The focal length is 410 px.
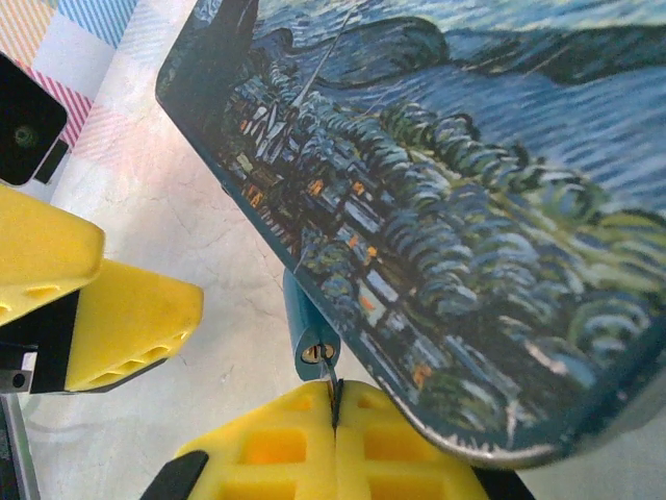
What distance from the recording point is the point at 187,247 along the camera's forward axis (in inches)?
10.12

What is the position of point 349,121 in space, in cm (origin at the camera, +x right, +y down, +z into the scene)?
(0.4, -2.3, 7.3)

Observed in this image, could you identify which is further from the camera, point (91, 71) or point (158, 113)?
point (91, 71)

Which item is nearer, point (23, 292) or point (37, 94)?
point (23, 292)

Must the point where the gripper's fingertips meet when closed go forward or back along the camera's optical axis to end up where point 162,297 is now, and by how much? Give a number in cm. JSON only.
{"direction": "forward", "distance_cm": 7.2}

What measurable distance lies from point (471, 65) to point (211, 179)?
227 mm

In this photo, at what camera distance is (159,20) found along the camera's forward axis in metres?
0.467

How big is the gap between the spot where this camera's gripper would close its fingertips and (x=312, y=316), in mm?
21

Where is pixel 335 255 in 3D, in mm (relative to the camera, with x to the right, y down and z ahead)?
(1, 1, 67)

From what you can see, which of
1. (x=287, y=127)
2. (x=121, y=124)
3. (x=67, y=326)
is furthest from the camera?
(x=121, y=124)

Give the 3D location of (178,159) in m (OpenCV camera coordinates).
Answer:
(-0.113, -0.069, 0.309)

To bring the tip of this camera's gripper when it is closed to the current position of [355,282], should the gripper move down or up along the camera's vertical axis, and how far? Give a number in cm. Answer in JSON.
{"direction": "up", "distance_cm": 3.0}

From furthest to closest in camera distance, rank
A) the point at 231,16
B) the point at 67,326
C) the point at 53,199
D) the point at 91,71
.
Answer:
the point at 91,71
the point at 53,199
the point at 67,326
the point at 231,16

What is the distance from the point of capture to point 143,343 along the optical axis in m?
0.159

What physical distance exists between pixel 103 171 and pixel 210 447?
0.444 meters

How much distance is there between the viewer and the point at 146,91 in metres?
0.418

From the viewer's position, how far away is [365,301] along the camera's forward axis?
6.1 cm

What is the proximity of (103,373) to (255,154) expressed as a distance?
122 mm

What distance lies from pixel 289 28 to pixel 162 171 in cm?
25.9

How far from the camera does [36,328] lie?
170mm

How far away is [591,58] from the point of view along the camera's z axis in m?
0.047

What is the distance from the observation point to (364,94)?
7.2 cm

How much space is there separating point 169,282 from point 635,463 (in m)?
0.157

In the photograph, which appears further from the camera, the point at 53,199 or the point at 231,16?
the point at 53,199

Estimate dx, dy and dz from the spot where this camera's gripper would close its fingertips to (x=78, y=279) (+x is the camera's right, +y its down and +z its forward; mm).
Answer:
(-64, -28, 9)

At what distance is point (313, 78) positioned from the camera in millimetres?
83

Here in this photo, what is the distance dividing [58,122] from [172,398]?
146 mm
